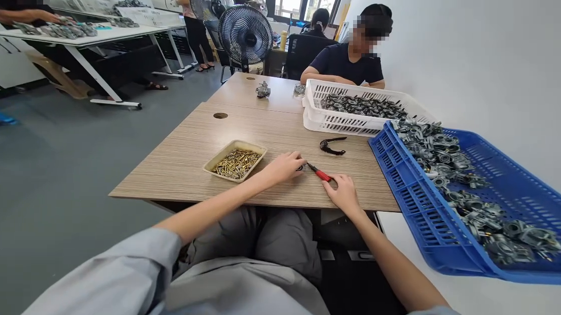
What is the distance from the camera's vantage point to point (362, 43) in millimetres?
1050

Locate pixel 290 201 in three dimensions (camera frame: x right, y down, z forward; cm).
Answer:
(3.1, 17.8, 48.2)

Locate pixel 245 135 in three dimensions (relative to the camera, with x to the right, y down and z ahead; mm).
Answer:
(-257, -215, 1202)

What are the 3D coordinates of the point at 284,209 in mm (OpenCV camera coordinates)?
(16, 280, 648)

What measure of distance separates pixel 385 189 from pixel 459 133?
653 mm

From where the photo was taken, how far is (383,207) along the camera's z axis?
0.481 m

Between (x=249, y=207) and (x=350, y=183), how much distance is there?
0.414 m

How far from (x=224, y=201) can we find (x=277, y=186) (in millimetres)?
279

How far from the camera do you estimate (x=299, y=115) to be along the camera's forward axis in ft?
3.527

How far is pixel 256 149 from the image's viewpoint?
0.566 meters

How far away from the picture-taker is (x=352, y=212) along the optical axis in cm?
39.9

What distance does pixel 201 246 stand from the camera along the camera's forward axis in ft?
1.685

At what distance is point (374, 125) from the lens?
689mm

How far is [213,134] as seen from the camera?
1.264m

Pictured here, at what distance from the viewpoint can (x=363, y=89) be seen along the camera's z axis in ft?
3.585

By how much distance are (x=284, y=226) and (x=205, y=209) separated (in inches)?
17.62
